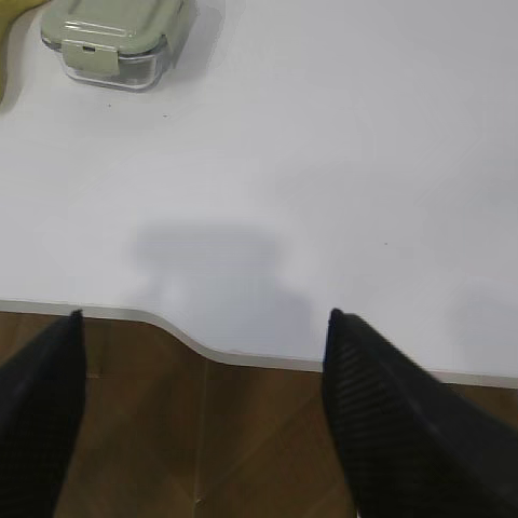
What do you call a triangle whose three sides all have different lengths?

A scalene triangle

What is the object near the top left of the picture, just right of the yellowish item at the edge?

It is a small clear food container with a pale green lid.

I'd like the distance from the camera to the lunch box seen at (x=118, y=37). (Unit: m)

0.411 meters

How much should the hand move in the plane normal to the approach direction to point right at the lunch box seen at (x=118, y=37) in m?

left by 0.059 meters / up by 0.045 meters

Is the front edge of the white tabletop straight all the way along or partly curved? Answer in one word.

Curved

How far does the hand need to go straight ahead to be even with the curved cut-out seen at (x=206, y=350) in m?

0.179 meters

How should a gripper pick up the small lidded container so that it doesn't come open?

Grip its sides, keeping the lid latched

